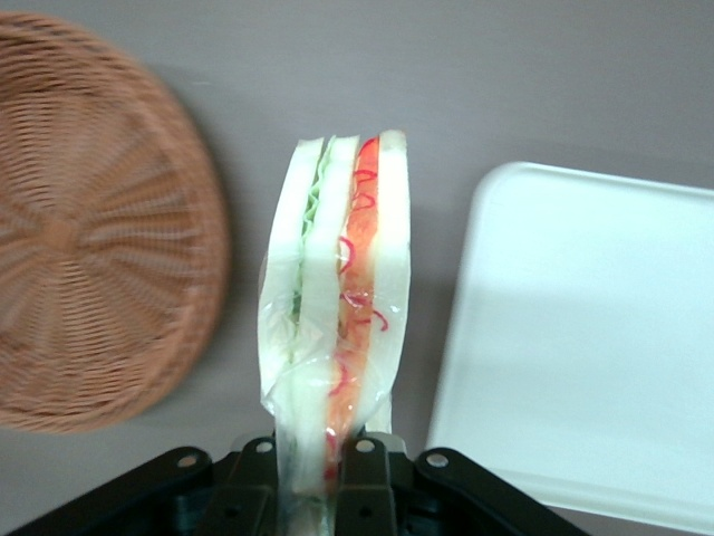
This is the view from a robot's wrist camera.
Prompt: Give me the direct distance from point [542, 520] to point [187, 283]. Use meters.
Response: 0.303 m

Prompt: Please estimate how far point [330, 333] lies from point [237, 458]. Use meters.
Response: 0.042 m

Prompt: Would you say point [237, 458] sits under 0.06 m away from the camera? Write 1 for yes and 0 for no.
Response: 0

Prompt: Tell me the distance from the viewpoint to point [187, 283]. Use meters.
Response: 0.334 m

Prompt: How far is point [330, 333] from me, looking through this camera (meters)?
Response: 0.130 m

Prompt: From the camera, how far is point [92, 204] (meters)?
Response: 0.336 m

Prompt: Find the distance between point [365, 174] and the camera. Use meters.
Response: 0.159 m

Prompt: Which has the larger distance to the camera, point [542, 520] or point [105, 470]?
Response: Point [105, 470]

